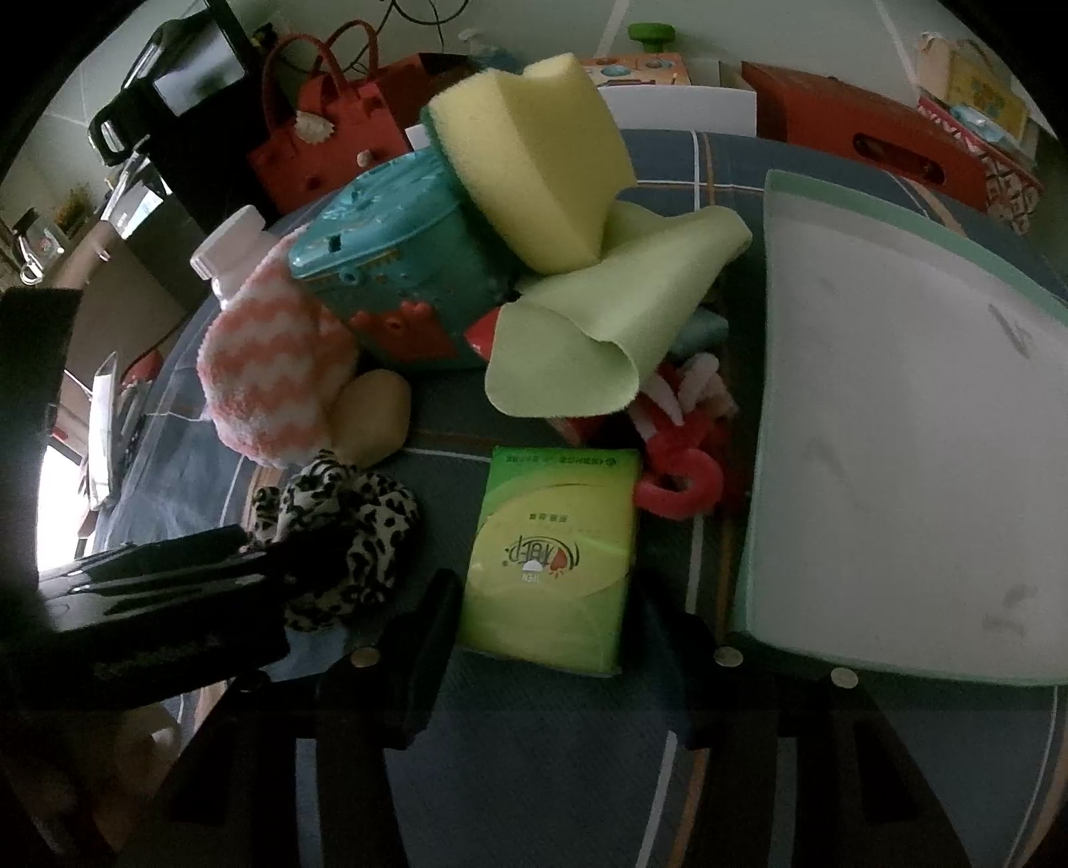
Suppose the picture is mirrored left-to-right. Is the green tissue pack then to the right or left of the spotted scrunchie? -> left
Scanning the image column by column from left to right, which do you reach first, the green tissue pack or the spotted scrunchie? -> the spotted scrunchie
